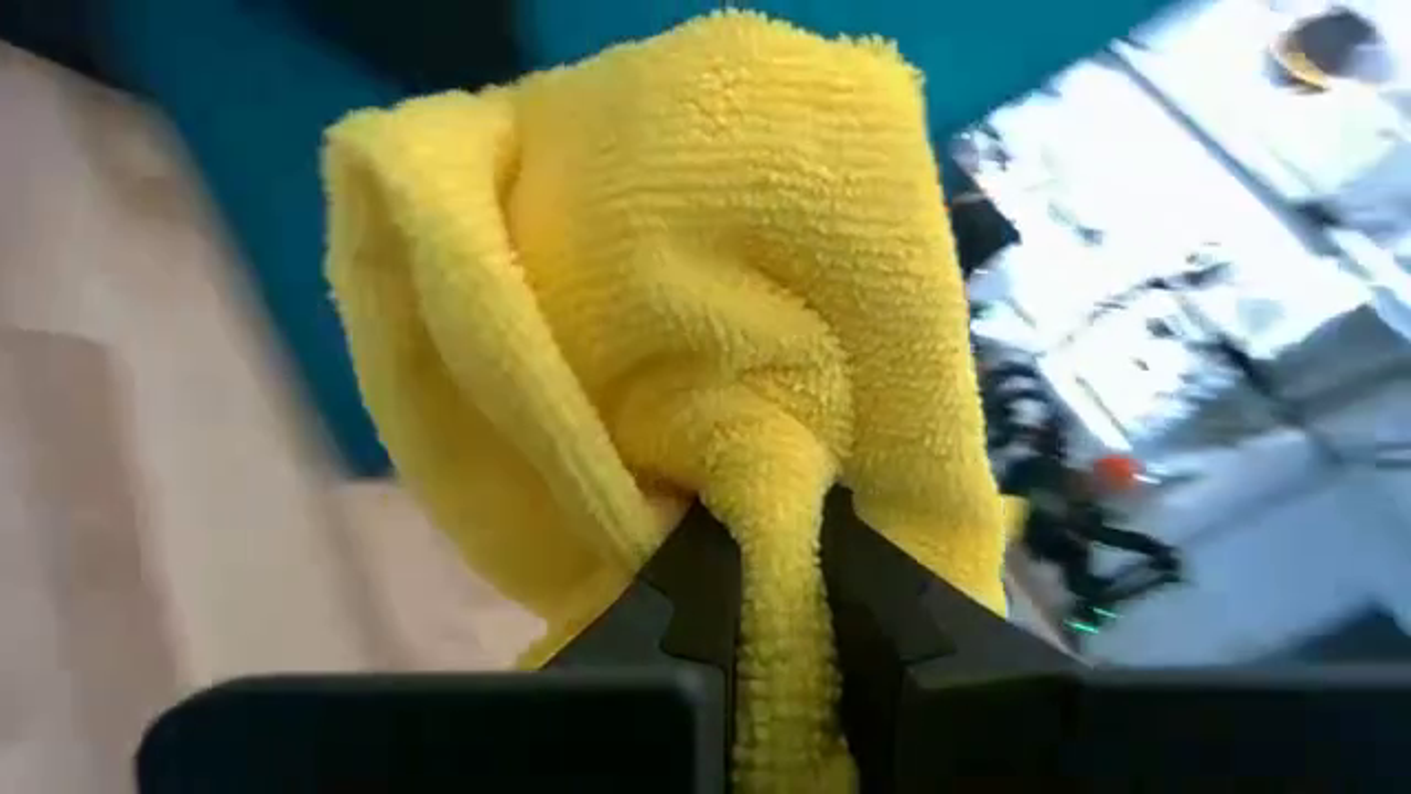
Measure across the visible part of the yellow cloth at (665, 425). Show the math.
Actual span: about 8.3 cm
Edge pixels: (404, 479), (970, 362)
Span in the image = sqrt((970 - 404)^2 + (479 - 362)^2) = 578 px
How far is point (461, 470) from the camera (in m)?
0.106
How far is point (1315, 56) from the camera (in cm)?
283.4
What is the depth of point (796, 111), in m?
0.087
